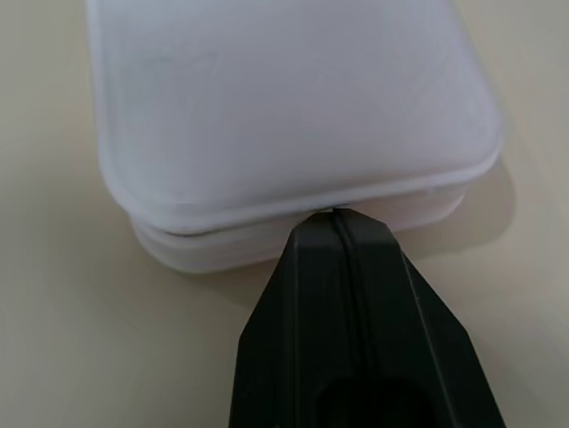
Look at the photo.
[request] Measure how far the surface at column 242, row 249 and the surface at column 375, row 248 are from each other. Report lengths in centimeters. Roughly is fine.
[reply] 3 cm.
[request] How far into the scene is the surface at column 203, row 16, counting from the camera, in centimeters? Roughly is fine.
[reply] 10 cm.
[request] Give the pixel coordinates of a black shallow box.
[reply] Not in the image.
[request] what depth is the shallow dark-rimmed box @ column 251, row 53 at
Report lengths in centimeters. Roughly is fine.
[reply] Shallow dark-rimmed box not found.
